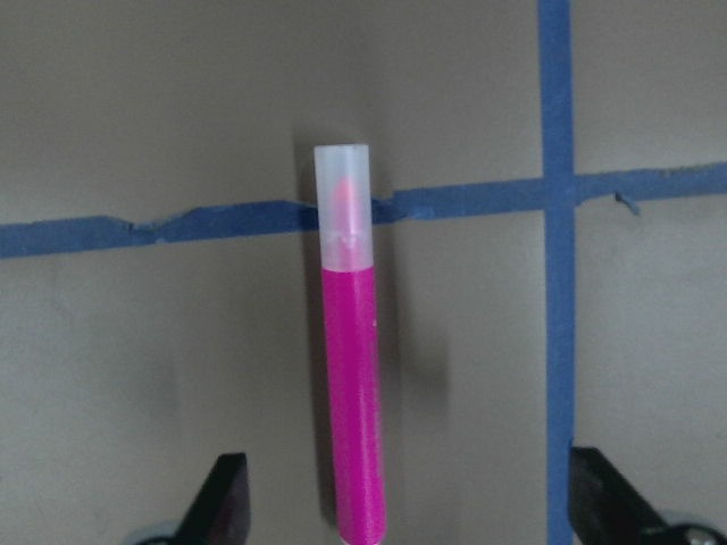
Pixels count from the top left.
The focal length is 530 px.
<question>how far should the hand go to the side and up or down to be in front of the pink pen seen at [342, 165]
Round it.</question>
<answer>Left by 2cm / up by 9cm.</answer>
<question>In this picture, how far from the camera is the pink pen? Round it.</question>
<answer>Approximately 15cm.</answer>
